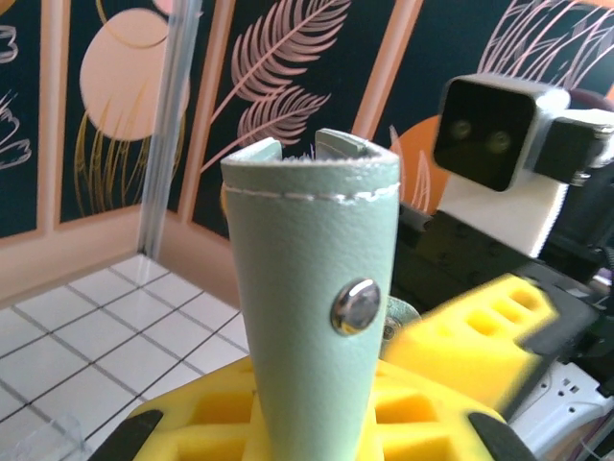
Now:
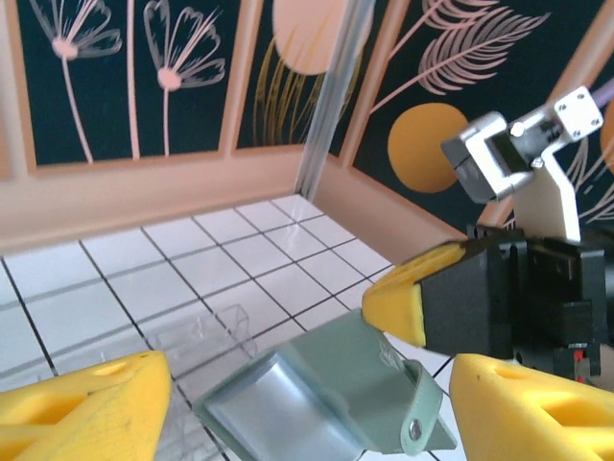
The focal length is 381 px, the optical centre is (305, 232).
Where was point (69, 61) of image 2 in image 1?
out of view
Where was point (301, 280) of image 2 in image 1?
[147, 352]
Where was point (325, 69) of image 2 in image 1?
[150, 133]
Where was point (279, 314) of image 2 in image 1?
[123, 398]
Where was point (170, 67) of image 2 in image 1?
out of view
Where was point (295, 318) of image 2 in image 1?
[142, 395]
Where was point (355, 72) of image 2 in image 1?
[181, 134]
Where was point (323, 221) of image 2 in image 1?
[169, 280]
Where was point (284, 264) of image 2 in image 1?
[127, 338]
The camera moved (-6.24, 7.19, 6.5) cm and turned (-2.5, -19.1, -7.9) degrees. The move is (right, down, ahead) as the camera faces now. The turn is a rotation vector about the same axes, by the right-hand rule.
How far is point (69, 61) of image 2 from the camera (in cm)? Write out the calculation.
In image 1: out of view, so can't triangulate
Estimated depth ≈ 50.0 cm
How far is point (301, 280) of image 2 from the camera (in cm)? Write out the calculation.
In image 1: (147, 352)
Lens distortion: small
Without the rotation = (147, 352) rotated by (2.5, 19.1, 7.9) degrees = (271, 313)
Disparity in y = 313 − 280 = 33 px
Pixels from centre = 313 − 232 = 81 px
Depth = (focal length × move down − pixels from centre × move ahead) ÷ disparity = (381 × 7.19 − 81 × 6.5) ÷ 33 = (2739.39 − 526.5) ÷ 33 = 2212.89 ÷ 33 = 67.1 cm
